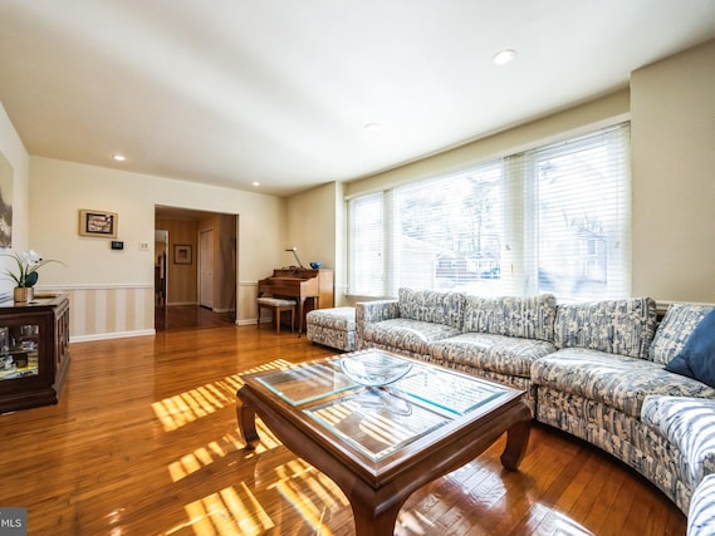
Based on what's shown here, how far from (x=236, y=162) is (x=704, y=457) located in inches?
178

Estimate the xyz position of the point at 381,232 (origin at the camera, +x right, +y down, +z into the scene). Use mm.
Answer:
(328, -511, 4576)

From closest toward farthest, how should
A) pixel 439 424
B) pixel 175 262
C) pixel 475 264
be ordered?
pixel 439 424, pixel 475 264, pixel 175 262

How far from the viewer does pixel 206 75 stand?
223cm

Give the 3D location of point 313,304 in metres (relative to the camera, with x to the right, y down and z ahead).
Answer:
(-0.73, 0.59, 4.96)

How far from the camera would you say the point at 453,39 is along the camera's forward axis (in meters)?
1.94

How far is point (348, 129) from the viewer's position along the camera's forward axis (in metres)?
3.15

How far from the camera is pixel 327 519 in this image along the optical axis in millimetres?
1242

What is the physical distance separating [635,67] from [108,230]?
5.84m

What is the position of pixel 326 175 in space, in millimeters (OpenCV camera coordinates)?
(-496, -1403, 4688)

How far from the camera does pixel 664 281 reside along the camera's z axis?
7.40 feet

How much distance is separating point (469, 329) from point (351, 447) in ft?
7.29

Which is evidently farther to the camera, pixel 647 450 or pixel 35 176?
pixel 35 176

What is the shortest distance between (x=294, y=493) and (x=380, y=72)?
259 cm

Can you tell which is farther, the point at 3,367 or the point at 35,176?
the point at 35,176

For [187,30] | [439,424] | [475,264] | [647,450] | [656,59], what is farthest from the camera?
[475,264]

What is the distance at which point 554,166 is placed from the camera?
2.95 metres

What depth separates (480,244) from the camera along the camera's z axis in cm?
344

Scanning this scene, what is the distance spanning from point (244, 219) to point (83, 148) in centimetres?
242

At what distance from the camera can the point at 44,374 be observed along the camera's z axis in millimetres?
2165

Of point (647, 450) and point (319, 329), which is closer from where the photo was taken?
point (647, 450)

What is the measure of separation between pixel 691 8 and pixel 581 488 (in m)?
2.59

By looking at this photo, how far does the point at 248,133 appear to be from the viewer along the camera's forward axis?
3188mm
